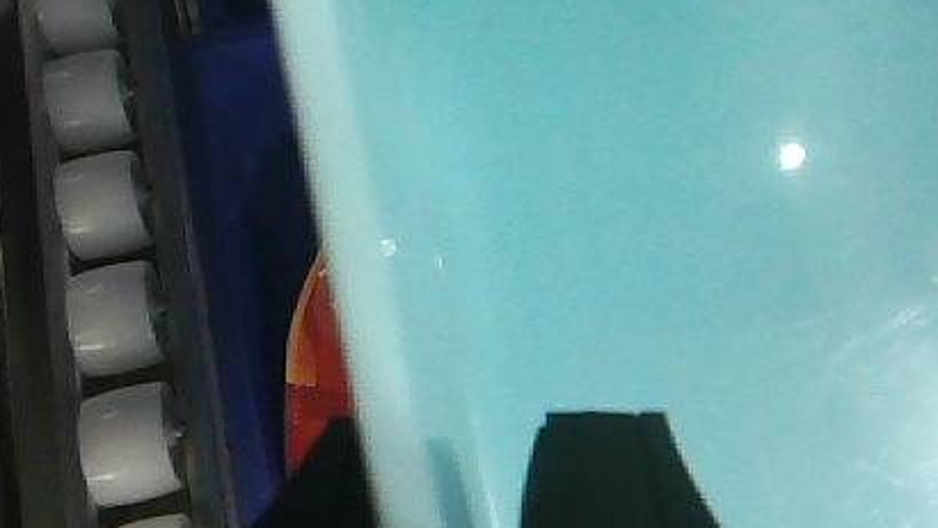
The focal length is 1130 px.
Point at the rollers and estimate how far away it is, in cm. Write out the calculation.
Position in the image: (101, 206)
Edge pixels: (91, 159), (113, 259)
Apparent size = √((113 − 91)² + (259 − 159)²) = 102 px
True size ≈ 3.1 cm
Distance = focal length × true size / apparent size = 1130 × 3.1 / 102 = 34.3 cm
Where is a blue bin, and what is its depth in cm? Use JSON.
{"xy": [735, 124], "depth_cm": 19.1}
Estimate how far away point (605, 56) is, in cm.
19.2
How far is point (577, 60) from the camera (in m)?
0.191
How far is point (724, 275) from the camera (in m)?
0.186
